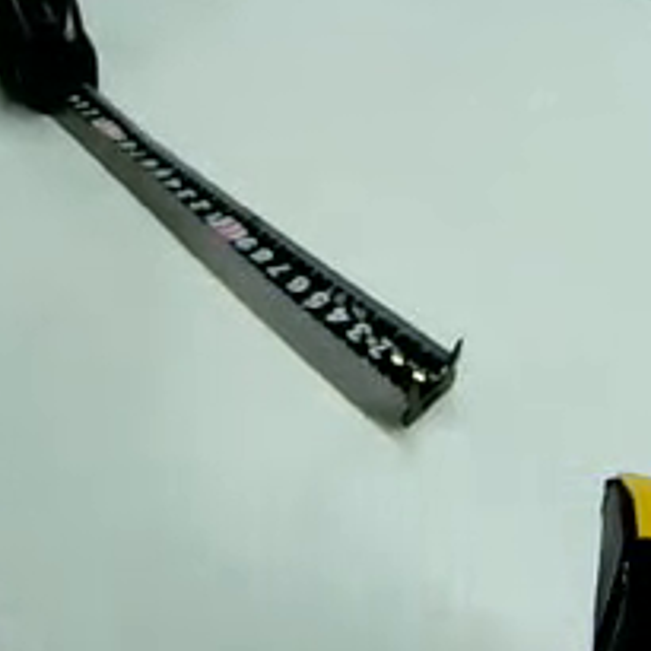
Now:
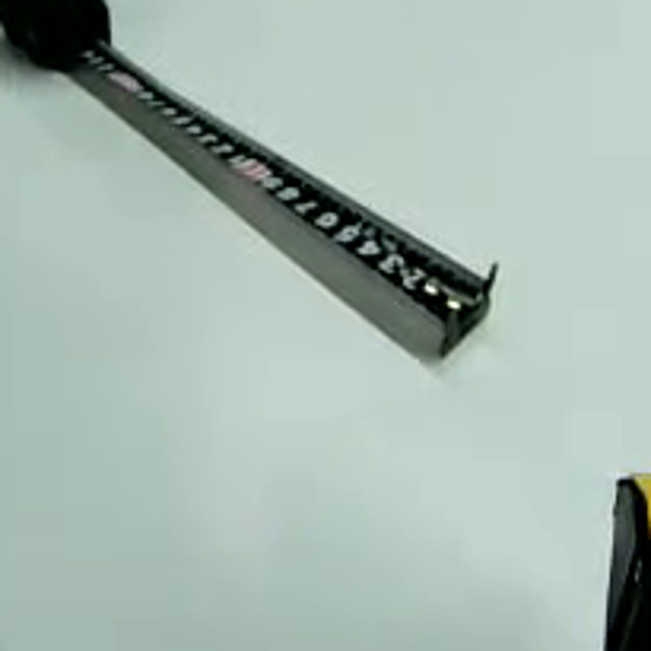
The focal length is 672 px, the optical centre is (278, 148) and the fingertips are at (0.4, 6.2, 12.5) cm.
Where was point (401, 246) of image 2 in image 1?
[370, 314]
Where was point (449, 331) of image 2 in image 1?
[411, 404]
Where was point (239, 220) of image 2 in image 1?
[213, 278]
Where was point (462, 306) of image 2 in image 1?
[425, 379]
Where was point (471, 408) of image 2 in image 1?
[433, 475]
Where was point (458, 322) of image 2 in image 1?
[421, 395]
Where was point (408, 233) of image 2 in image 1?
[377, 301]
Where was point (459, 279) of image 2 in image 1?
[426, 351]
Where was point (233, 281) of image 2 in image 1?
[205, 335]
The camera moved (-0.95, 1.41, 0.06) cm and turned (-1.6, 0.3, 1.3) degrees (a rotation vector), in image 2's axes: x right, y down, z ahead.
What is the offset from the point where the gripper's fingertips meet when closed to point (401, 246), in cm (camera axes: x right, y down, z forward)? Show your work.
In image 1: (370, 314)
Lens distortion: small
With the camera's turn undone = (370, 314) rotated by (1.6, -0.3, -1.3) degrees = (369, 292)
Parallax in y = 292 - 246 = 46 px
Pixels from centre = 292 - 148 = 144 px
Depth = (focal length · move down - pixels from centre · move ahead) / parallax = (672 · 1.41 - 144 · 0.06) / 46 = (947.52 - 8.64) / 46 = 938.88 / 46 = 20.4 cm
Right of the camera = (x - centre x) · depth / focal length = (401 - 278) · 20.4 / 672 = 3.7 cm
Down from the camera = (y - centre y) · depth / focal length = (246 - 148) · 20.4 / 672 = 3.0 cm
From the fingertips = (right, down, depth) - fingertips = (3.7, 3.0, 20.4) - (0.4, 6.2, 12.5) = (3.3, -3.2, 7.9) cm
Would closing now pinch that exact spot? no
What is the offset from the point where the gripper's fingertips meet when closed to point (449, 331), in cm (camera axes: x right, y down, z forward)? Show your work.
In image 1: (411, 404)
Lens distortion: too large to triangulate
Depth ≈ 18.0 cm
Right of the camera ≈ 4.8 cm
Down from the camera ≈ 5.2 cm
From the fingertips = (right, down, depth) - fingertips = (4.8, 5.2, 18.0) - (0.4, 6.2, 12.5) = (4.4, -1.0, 5.5) cm
Would closing now pinch that exact spot? no
